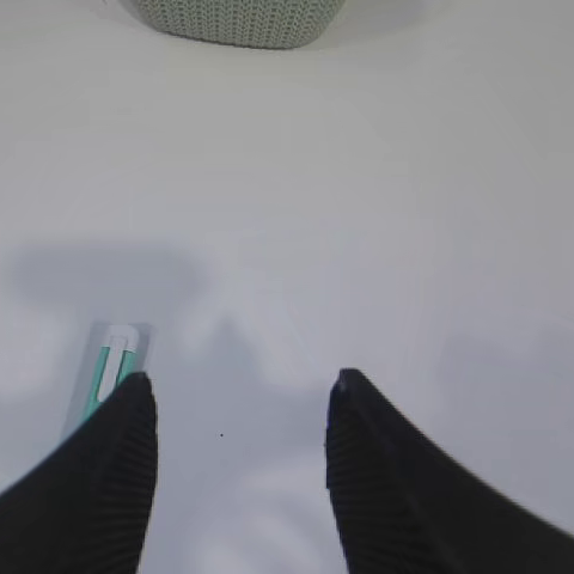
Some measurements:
- Compute the distance along the gripper's forward axis from the finger tips to the teal pen at pixel (113, 365). No need to be exact.
- 12 cm from the fingertips.
- does the tool need to go right to center on the teal pen at pixel (113, 365)
Return a boolean.
- False
